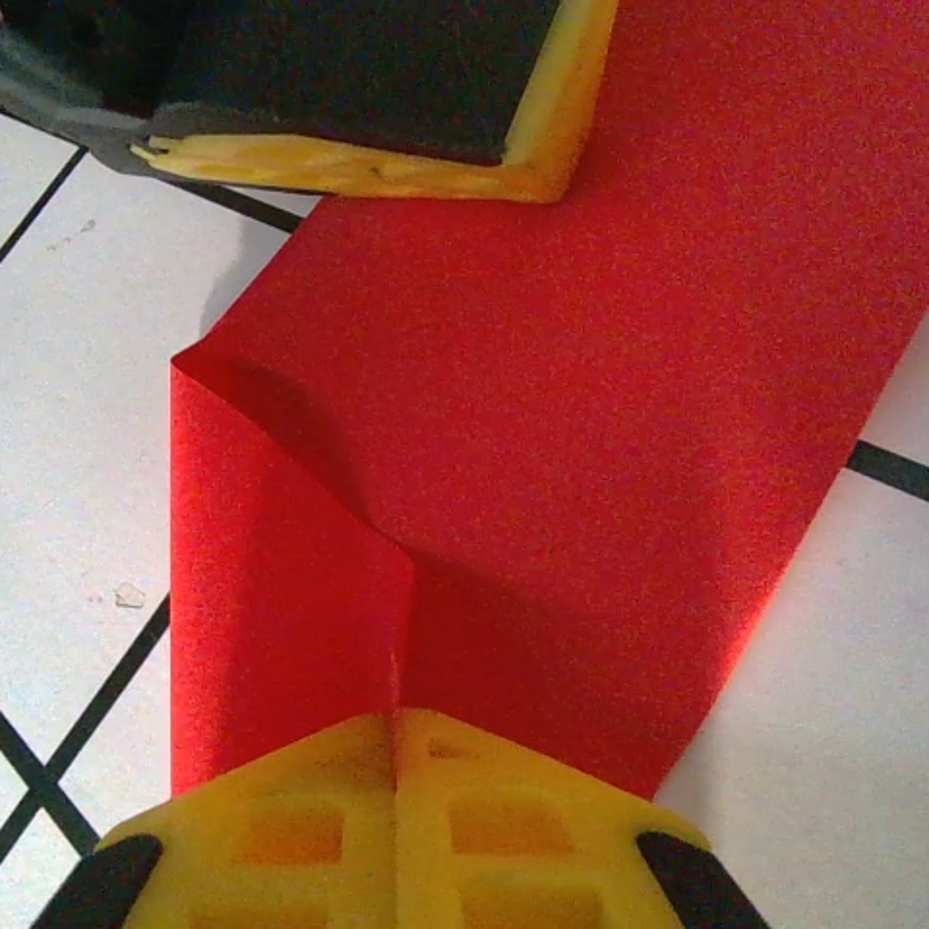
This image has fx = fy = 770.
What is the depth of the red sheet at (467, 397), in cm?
11.3
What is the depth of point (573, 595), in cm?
9.5
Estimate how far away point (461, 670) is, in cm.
9.7
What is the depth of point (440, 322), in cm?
11.5
